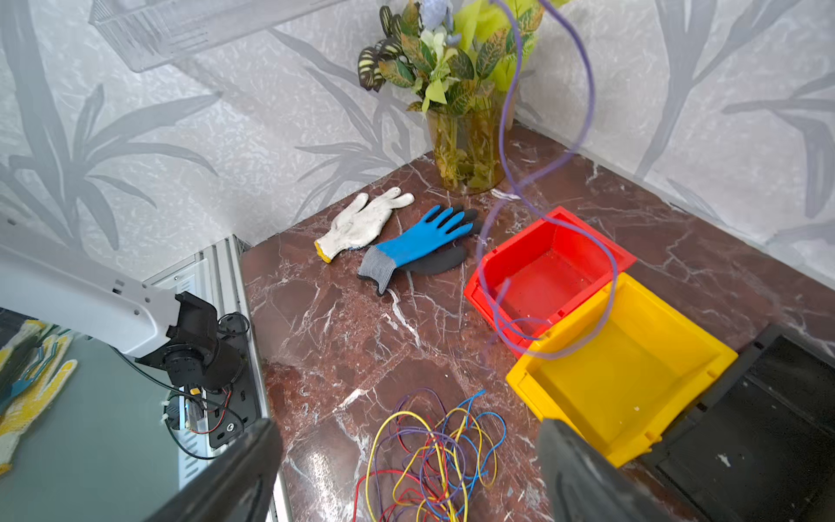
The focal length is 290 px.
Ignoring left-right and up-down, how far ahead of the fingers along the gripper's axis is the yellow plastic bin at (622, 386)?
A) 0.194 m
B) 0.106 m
A

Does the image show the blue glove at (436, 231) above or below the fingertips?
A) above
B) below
A

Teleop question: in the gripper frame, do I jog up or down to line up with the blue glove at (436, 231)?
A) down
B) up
A

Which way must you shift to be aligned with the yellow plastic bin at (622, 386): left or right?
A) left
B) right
B

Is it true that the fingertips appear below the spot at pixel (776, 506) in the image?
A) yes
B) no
B

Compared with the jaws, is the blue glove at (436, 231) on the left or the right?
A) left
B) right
B

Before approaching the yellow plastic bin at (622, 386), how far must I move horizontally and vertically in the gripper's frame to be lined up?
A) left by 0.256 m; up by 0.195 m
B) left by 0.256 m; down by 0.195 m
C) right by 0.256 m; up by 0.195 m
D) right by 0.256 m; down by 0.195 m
D

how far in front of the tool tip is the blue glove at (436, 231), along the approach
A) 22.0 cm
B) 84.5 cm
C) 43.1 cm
C

